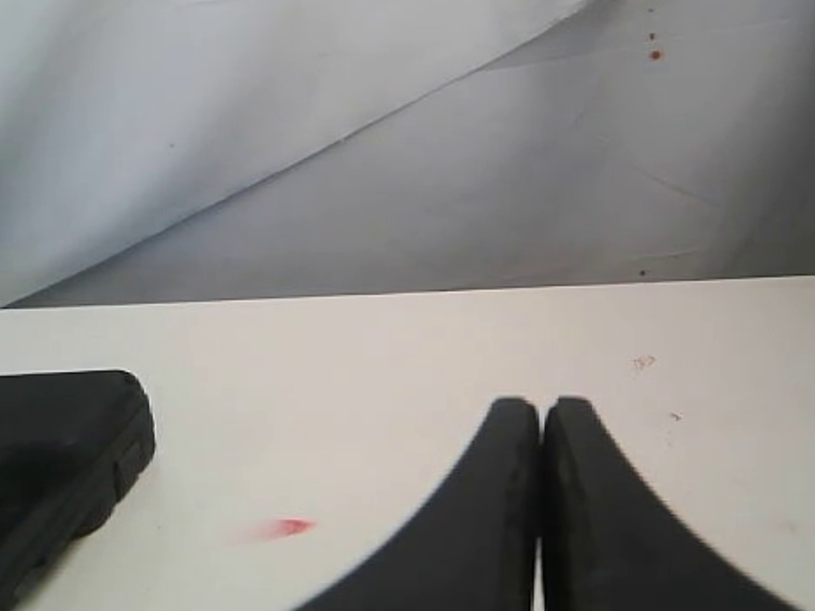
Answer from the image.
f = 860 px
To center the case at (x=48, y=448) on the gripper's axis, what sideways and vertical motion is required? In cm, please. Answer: 24.2 cm to the left; 17.0 cm down.
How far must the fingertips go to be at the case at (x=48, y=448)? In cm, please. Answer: About 41.1 cm.
